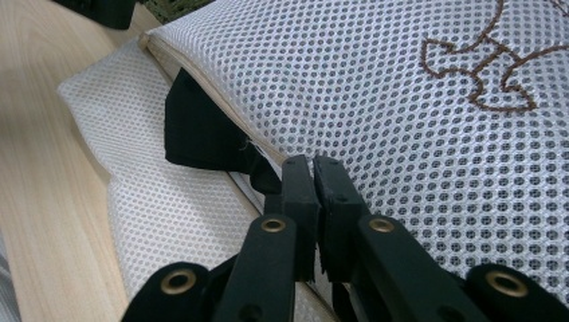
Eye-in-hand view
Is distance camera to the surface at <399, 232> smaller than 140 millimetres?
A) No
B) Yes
B
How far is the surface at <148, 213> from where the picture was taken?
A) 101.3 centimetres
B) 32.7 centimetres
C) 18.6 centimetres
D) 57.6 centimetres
C
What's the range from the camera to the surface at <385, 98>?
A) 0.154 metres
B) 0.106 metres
A
